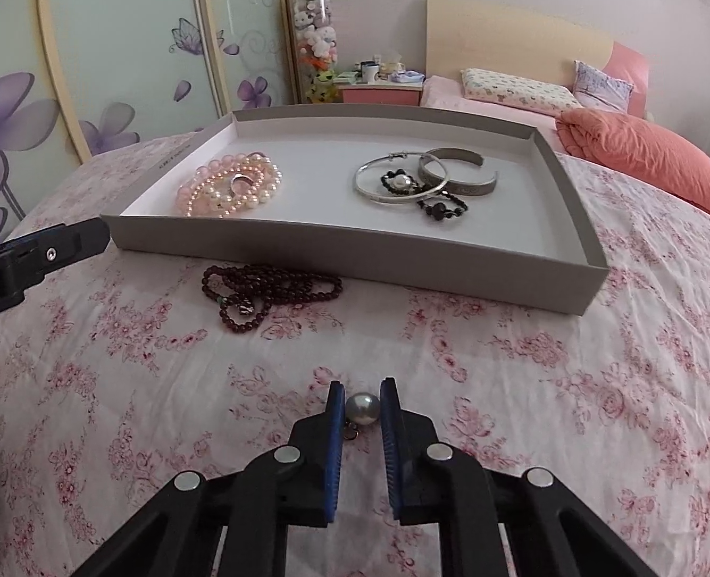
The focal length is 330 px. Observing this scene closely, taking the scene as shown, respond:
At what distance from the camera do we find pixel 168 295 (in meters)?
0.175

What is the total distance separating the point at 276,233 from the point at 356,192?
0.300 feet

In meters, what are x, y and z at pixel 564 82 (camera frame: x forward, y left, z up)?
(1.414, -1.265, 1.297)

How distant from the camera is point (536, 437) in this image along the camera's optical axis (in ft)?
0.354

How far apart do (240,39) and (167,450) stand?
1.862 metres

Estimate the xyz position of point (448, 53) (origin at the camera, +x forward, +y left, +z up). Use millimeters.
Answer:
(1545, -547, 1427)

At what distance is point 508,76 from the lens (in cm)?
144.1

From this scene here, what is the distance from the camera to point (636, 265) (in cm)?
17.1

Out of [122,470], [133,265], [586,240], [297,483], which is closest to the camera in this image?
[297,483]

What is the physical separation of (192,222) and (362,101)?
1.845m

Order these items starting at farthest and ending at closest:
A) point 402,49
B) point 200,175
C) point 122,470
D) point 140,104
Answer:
point 402,49
point 140,104
point 200,175
point 122,470

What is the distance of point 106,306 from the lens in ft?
0.569

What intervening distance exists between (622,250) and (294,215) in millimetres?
239

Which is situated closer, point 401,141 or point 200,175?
point 200,175

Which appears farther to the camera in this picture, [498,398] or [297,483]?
[498,398]

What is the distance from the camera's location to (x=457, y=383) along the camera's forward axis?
0.423 feet

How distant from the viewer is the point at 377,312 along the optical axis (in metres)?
0.157

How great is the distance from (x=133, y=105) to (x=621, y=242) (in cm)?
136.2

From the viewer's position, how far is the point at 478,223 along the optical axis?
0.199 meters

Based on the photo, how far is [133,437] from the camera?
11.5cm

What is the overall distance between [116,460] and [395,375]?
138 mm

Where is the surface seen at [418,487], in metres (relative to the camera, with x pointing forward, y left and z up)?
(0.064, -0.014, -0.045)

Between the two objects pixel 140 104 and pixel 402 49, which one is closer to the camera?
pixel 140 104
